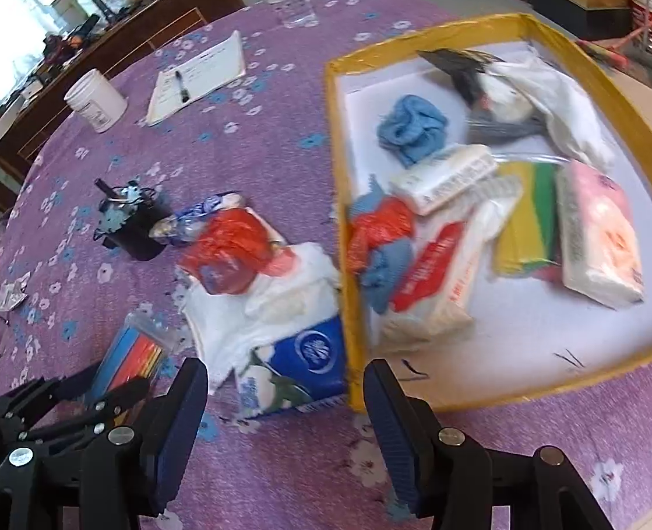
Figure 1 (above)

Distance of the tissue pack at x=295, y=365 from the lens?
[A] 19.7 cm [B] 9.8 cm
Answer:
A
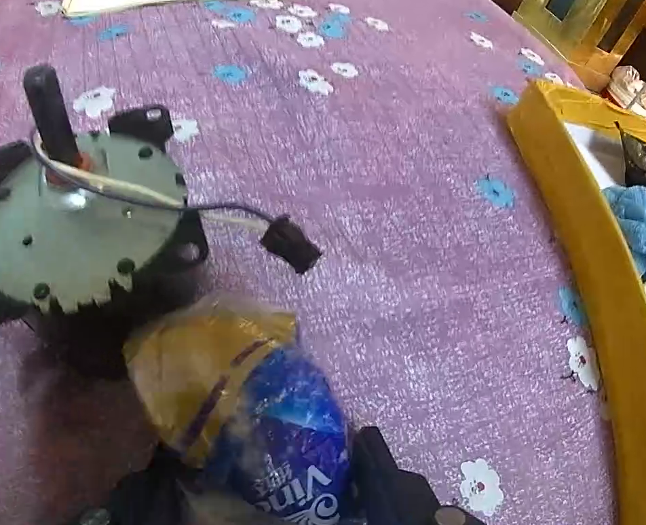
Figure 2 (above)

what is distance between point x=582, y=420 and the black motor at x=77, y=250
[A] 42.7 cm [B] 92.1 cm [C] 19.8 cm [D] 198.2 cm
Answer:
C
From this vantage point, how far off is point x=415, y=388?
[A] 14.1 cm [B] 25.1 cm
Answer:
A
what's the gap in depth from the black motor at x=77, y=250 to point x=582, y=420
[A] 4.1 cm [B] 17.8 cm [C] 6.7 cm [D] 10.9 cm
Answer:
C
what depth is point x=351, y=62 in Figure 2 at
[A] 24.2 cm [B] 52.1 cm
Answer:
A
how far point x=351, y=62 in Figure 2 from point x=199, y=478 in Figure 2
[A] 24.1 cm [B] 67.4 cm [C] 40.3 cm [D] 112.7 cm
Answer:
A
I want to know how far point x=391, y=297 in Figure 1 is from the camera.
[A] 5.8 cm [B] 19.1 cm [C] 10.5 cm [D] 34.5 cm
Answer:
B
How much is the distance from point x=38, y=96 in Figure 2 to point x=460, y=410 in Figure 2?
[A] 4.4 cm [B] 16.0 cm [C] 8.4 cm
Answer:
B
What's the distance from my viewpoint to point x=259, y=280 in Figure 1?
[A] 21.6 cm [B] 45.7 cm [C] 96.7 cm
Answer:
A
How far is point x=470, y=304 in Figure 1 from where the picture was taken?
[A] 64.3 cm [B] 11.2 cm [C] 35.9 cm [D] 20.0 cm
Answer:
D
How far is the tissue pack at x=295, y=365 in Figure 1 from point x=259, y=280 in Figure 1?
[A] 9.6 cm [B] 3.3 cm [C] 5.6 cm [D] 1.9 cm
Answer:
C
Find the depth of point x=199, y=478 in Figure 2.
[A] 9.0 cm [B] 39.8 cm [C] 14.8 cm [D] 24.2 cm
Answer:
A
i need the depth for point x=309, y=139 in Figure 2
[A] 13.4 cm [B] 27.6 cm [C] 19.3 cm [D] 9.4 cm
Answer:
C
